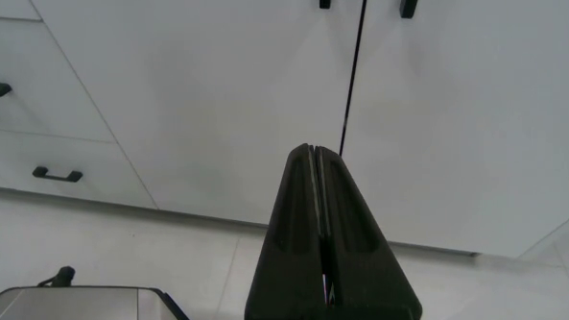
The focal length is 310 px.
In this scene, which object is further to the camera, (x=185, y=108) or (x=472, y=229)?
(x=472, y=229)

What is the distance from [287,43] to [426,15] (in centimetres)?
16.4

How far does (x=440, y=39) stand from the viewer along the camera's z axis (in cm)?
36.4

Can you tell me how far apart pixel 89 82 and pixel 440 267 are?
81.7 cm

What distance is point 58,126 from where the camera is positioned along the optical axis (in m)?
0.590

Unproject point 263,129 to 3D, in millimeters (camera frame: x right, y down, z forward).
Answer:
(-36, -51, 525)

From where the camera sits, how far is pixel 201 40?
0.407 metres

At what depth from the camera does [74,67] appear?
0.470 metres

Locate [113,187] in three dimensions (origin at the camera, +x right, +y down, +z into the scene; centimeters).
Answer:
(-41.0, 6.7, 74.9)

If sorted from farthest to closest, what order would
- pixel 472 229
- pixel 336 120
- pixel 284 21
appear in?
1. pixel 472 229
2. pixel 336 120
3. pixel 284 21

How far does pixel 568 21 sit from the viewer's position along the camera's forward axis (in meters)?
0.330

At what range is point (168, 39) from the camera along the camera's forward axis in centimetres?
41.2

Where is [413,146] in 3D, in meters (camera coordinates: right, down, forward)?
(0.212, -0.022, 0.511)

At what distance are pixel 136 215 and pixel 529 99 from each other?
875mm

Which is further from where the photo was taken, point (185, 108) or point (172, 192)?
point (172, 192)

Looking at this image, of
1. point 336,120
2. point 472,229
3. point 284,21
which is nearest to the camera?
point 284,21

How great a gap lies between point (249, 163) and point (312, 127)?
159 mm

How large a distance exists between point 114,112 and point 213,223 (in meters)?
0.392

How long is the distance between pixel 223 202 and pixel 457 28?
568 mm

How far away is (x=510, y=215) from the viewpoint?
2.073 feet

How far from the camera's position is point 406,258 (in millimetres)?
752

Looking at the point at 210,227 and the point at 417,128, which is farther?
the point at 210,227

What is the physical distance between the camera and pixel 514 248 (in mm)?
700
